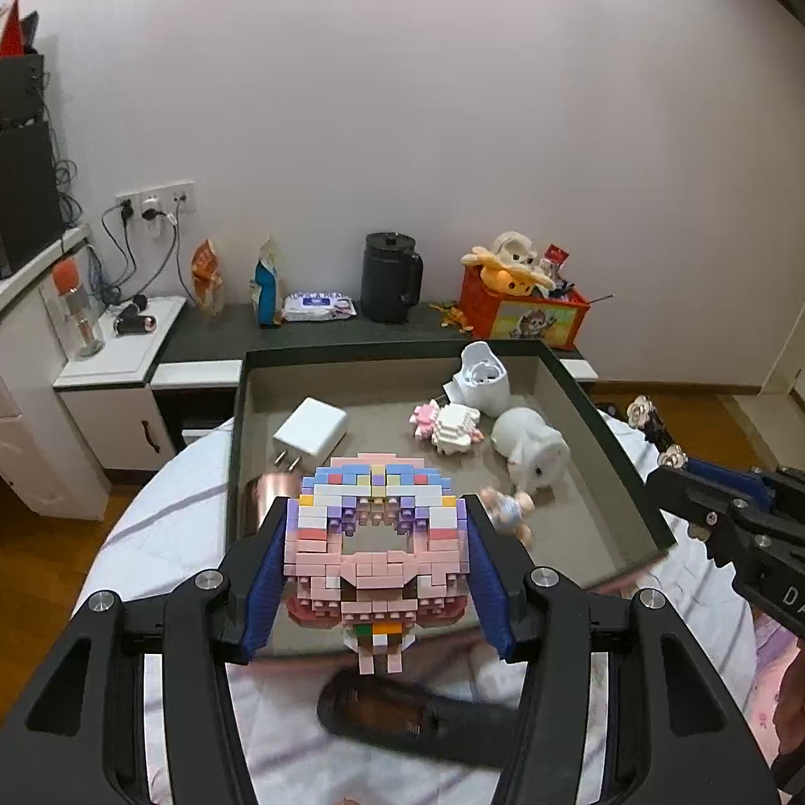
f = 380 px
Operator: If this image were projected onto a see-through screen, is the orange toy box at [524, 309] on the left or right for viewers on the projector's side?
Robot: right
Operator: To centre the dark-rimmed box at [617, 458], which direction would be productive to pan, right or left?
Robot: right
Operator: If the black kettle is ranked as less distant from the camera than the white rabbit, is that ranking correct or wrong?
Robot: wrong
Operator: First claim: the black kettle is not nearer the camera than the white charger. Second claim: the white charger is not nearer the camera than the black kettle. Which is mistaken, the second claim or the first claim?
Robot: the second claim
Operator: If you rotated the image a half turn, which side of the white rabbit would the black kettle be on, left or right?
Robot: right
